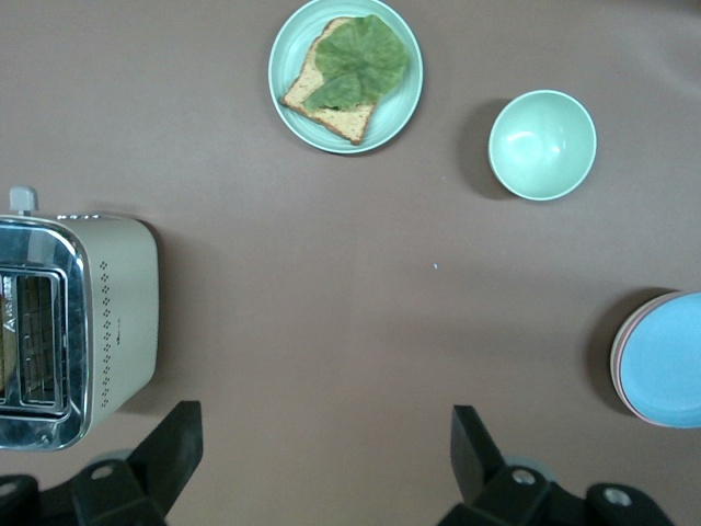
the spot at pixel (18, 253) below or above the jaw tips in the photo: Above.
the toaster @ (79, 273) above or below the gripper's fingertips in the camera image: Above.
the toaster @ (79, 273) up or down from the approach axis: Up.
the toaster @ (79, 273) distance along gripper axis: 0.26 m.
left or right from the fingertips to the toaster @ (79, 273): Left.
